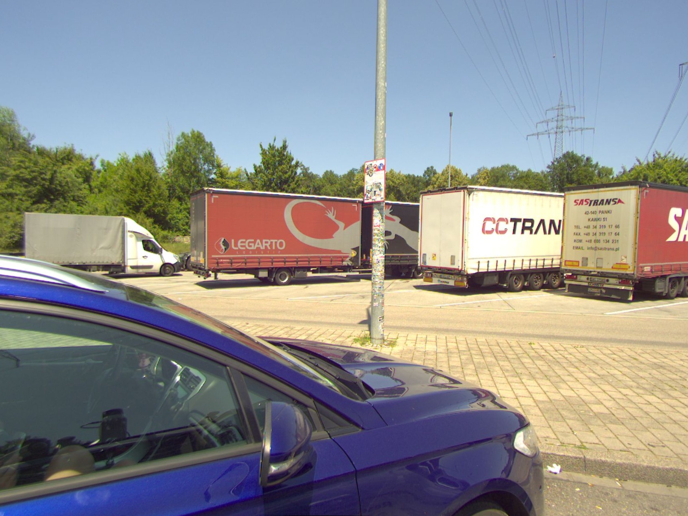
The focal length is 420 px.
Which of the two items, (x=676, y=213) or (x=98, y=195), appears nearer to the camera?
(x=676, y=213)

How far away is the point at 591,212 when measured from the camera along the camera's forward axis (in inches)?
623

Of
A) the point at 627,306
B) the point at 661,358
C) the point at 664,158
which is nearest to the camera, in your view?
the point at 661,358

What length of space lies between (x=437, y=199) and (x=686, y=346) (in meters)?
11.1

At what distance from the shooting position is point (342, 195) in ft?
67.6

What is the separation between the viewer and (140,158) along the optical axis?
4191cm

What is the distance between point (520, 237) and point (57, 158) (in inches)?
1806

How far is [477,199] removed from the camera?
53.8 ft

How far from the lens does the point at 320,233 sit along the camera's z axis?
20048mm

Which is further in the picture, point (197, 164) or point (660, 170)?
point (197, 164)

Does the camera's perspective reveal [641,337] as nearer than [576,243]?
Yes

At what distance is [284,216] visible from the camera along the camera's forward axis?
1898 centimetres

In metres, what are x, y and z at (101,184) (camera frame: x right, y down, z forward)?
(-27.25, -7.92, 46.12)

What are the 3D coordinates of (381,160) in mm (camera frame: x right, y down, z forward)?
(560, -1420, 6472)

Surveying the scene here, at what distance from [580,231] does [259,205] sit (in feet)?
41.5

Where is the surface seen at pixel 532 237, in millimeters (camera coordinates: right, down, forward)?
(7909, -824, 18295)

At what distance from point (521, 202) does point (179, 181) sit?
106 feet

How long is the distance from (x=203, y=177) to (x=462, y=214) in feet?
102

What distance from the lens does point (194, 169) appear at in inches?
1563

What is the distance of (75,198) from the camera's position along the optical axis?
37.7 meters

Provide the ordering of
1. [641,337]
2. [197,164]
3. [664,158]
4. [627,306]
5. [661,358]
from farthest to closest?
[197,164] → [664,158] → [627,306] → [641,337] → [661,358]

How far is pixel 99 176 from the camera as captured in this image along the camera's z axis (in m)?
42.1

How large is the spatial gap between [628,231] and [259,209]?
1369 cm
